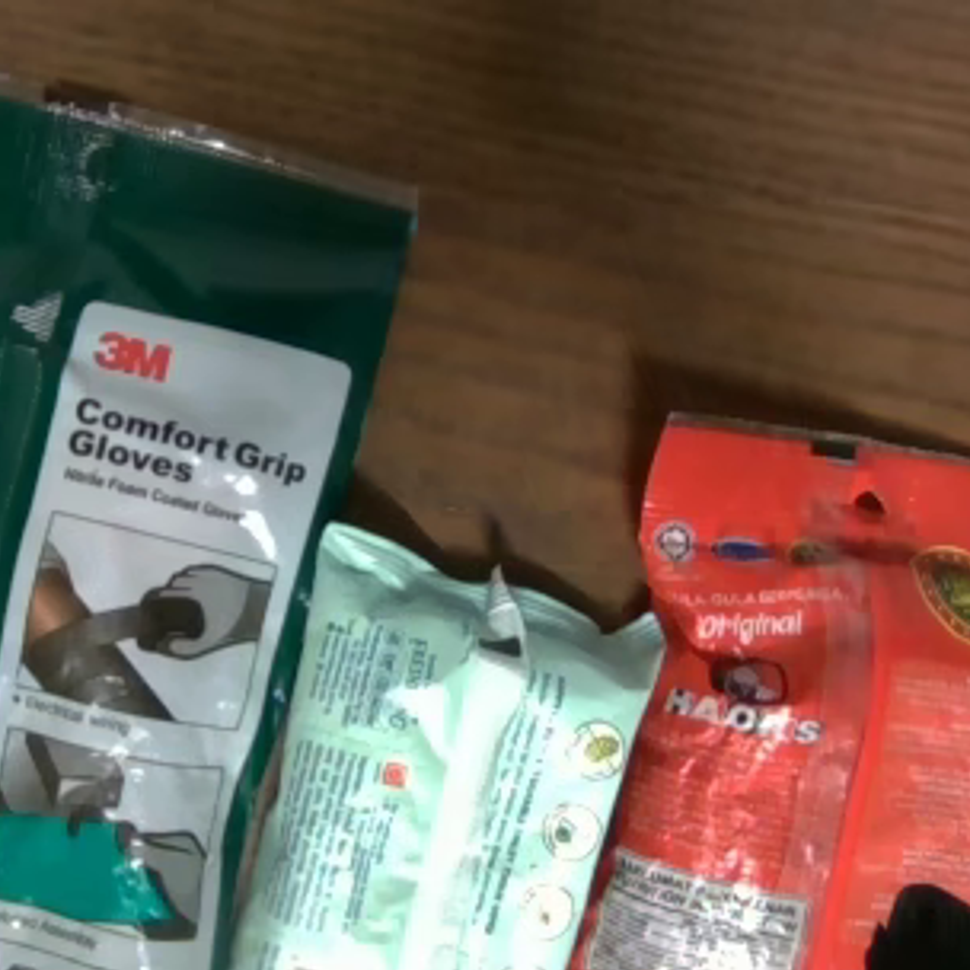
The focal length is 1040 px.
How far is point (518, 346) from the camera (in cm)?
24.9
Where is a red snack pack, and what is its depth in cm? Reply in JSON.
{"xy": [859, 563], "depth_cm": 23.2}
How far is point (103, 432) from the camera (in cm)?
22.4
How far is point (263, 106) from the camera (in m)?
0.24
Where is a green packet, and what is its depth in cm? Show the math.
Location: (470, 697)
Edge pixels: (272, 808), (587, 892)
Span in pixels = √((587 − 272)² + (892 − 808)²) = 326 px
Physical span ≈ 7.2 cm
Depth = focal length × physical span ÷ span in pixels = 1040 × 7.2 ÷ 326 = 23.0 cm
